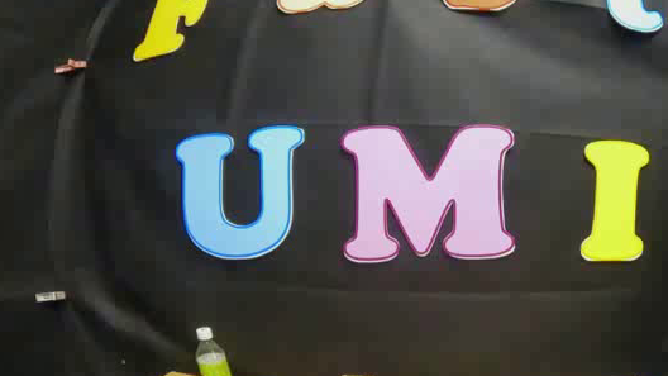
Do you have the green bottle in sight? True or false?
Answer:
True.
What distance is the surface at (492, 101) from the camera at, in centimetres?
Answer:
83.4
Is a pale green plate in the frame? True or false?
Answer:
False.
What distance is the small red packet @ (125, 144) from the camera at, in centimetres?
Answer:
No small red packet in this image.
